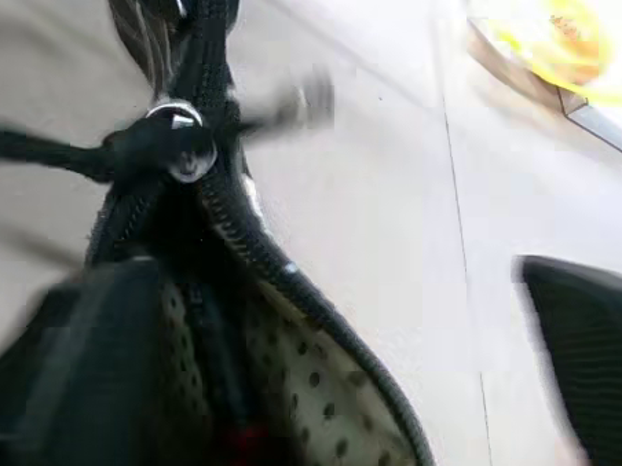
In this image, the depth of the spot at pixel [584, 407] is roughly 8.4 centimeters.
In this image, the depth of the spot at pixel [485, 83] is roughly 45.3 centimeters.
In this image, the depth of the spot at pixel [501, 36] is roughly 45.7 centimeters.
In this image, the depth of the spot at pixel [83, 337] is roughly 6.4 centimeters.
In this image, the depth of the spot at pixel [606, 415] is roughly 7.9 centimeters.
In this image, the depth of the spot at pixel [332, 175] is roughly 30.2 centimeters.
